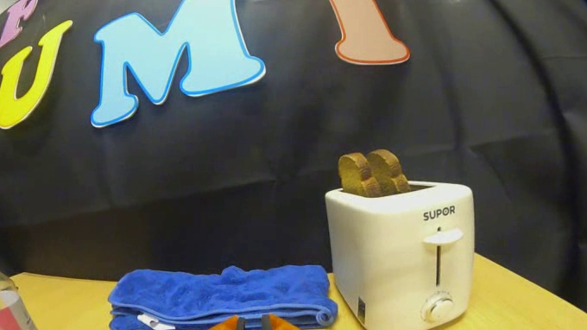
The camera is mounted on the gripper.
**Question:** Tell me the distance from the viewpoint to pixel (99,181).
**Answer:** ~43.0 cm

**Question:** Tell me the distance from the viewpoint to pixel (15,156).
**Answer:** ~40.5 cm

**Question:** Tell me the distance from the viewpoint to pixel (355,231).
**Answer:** ~27.6 cm

